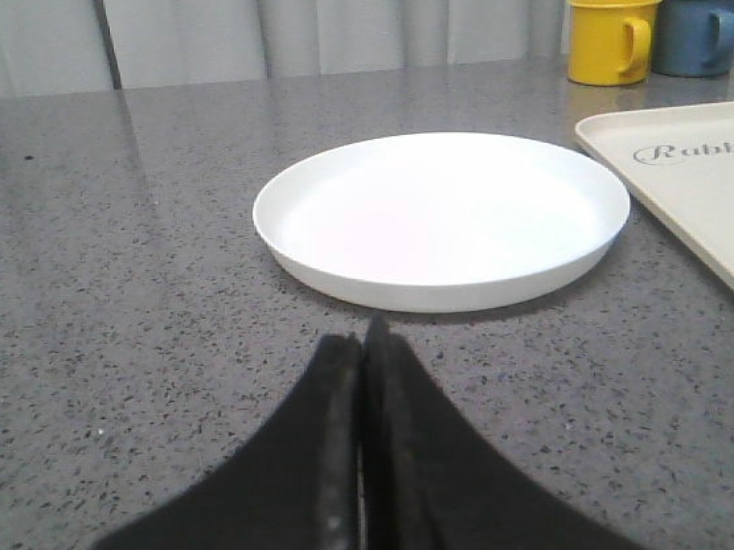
1. Taking the spot at pixel x=601, y=533 as the closer one, how much farther is the spot at pixel x=665, y=425? Roughly is fine.
0.14 meters
2. Give me the depth of the spot at pixel x=128, y=7. Roughly is fine.
0.63 meters
3. Measure the spot at pixel x=626, y=435 to the spot at pixel x=20, y=164, straight line. Roughly is fine.
0.46 meters
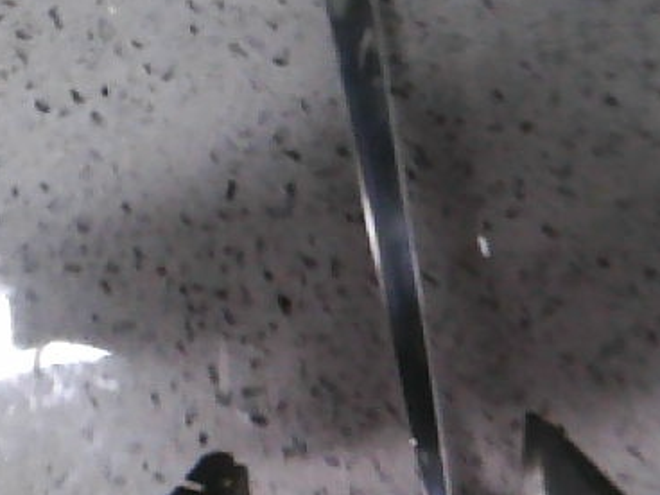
4. Give me the depth of the spot at pixel x=535, y=226. Roughly is fine.
0.15 meters
5. Measure the spot at pixel x=40, y=494 to the spot at pixel x=20, y=99, straight line. Roughly is fine.
0.07 meters
